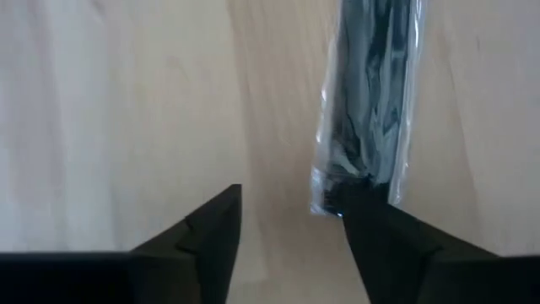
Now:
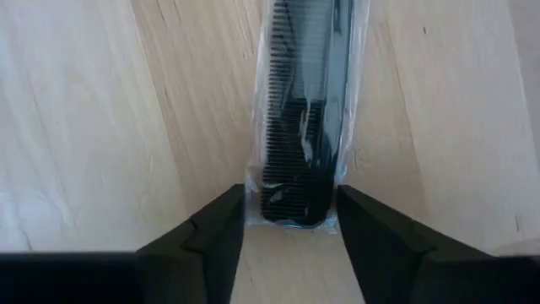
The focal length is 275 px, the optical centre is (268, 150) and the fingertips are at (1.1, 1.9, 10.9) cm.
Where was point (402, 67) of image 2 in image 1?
[456, 76]
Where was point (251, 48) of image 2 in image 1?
[323, 48]
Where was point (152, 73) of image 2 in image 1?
[240, 66]
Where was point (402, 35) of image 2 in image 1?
[457, 48]
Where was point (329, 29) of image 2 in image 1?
[387, 44]
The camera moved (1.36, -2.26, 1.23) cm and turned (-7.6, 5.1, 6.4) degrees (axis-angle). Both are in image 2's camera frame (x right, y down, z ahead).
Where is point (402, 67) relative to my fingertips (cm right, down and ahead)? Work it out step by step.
In image 1: (456, 76)
Lens distortion: small
Corrected for the turn = (456, 76) rotated by (7.6, -5.1, -6.4) degrees = (419, 21)
Shift in y = 21 − 67 = -46 px
Pixels from centre = 21 − 150 = -129 px
Depth = (focal length × move down − pixels from centre × move ahead) / shift = (275 × (-2.26) − (-129) × 1.23) / (-46) = (-621.5 − (-158.67)) / (-46) = -462.83 / (-46) = 10.1 cm
Right of the camera = (x − centre x) × depth / focal length = (402 − 268) × 10.1 / 275 = 4.9 cm
Down from the camera = (y − centre y) × depth / focal length = (67 − 150) × 10.1 / 275 = -3.0 cm
Offset = (right, down, depth) − fingertips = (4.9, -3.0, 10.1) − (1.1, 1.9, 10.9) = (3.8, -4.9, -0.8) cm
Would closing now pinch that exact spot? no
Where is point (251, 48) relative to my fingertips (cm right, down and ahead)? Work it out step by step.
In image 1: (323, 48)
Lens distortion: small
Corrected for the turn = (323, 48) rotated by (7.6, -5.1, -6.4) degrees = (286, 1)
Shift in y = 1 − 48 = -47 px
Pixels from centre = 1 − 150 = -149 px
Depth = (focal length × move down − pixels from centre × move ahead) / shift = (275 × (-2.26) − (-149) × 1.23) / (-47) = (-621.5 − (-183.27)) / (-47) = -438.23 / (-47) = 9.3 cm
Right of the camera = (x − centre x) × depth / focal length = (251 − 268) × 9.3 / 275 = -0.6 cm
Down from the camera = (y − centre y) × depth / focal length = (48 − 150) × 9.3 / 275 = -3.4 cm
Offset = (right, down, depth) − fingertips = (-0.6, -3.4, 9.3) − (1.1, 1.9, 10.9) = (-1.7, -5.3, -1.6) cm
Would closing now pinch that exact spot? no
